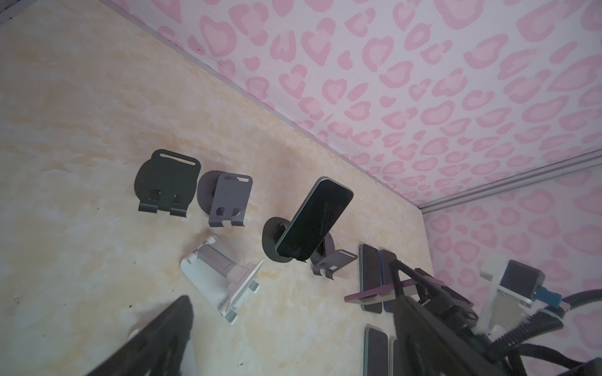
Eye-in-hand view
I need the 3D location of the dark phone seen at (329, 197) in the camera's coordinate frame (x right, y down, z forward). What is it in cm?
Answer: (5.5, 1.4, 32.1)
